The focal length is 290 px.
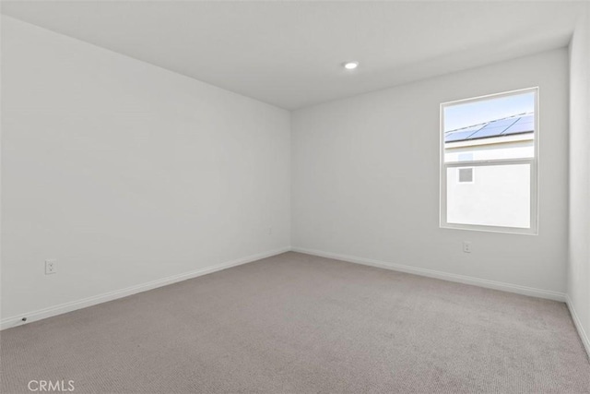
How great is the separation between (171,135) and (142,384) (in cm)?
259

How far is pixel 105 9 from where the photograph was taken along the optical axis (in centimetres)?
226

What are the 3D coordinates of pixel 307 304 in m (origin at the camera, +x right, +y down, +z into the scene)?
(0.12, 1.03, 2.81)

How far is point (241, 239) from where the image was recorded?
14.2ft

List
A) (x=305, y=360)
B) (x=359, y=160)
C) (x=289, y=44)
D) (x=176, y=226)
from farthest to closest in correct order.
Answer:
1. (x=359, y=160)
2. (x=176, y=226)
3. (x=289, y=44)
4. (x=305, y=360)

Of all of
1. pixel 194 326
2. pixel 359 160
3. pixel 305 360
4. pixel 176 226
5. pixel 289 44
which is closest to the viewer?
pixel 305 360

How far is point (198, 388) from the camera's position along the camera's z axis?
1627mm

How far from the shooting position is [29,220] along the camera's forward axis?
2439 mm

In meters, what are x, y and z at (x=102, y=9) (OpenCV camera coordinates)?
(-1.48, -1.44, 2.26)

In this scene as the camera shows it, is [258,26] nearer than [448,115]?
Yes

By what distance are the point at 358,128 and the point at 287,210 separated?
1837 millimetres

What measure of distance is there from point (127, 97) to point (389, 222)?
11.4 ft

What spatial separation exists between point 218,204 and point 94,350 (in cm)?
222

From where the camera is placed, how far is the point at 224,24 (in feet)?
8.05

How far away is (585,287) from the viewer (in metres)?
2.02

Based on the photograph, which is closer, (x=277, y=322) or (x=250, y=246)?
(x=277, y=322)

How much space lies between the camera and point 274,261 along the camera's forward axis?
4.46 metres

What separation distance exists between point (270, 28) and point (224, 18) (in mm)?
384

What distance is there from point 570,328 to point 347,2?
120 inches

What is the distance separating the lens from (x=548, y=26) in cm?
248

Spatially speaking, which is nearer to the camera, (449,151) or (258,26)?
(258,26)

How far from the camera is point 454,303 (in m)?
2.85

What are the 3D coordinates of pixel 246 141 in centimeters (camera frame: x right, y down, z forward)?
(-72, -83, 440)
